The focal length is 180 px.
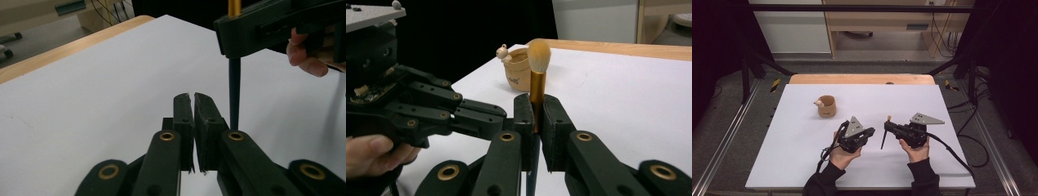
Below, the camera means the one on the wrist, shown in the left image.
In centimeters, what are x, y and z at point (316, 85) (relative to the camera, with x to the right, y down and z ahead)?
(25.2, -2.3, 30.9)

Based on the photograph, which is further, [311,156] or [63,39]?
[63,39]

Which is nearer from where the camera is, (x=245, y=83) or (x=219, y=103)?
(x=219, y=103)

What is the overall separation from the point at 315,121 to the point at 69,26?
222.4cm

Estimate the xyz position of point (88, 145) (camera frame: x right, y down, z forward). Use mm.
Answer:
(-110, 62, 228)

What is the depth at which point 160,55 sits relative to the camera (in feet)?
1.238

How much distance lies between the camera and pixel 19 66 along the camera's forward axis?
0.385 m

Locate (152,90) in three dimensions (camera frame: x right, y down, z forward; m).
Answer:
(-0.036, -0.012, 0.302)

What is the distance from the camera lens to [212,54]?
38.2 cm

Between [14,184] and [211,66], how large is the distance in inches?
13.21

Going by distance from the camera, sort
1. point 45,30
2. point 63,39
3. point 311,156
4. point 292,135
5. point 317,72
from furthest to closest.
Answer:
point 45,30
point 63,39
point 292,135
point 311,156
point 317,72

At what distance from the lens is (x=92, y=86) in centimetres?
30.9

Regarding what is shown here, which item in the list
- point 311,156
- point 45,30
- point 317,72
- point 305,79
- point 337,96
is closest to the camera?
point 317,72

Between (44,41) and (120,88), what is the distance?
1.815 m

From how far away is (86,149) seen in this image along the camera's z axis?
0.225m

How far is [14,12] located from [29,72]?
3.441 ft

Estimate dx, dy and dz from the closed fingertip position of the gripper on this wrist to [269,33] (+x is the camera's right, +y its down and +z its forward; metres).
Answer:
(0.047, -0.045, -0.009)

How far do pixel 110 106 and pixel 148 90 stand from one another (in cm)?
6.6

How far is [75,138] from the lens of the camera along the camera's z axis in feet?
0.775

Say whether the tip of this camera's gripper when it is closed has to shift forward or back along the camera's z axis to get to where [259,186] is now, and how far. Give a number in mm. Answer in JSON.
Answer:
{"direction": "back", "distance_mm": 69}

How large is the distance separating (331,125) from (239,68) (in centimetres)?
23.2

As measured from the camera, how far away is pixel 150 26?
480mm

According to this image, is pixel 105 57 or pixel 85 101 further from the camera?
pixel 105 57

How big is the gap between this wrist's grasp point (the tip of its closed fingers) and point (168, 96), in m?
0.181

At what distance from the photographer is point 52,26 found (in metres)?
1.867

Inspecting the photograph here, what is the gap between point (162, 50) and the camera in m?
0.395

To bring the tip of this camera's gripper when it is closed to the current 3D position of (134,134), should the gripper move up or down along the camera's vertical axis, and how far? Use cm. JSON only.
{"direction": "down", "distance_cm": 4.3}
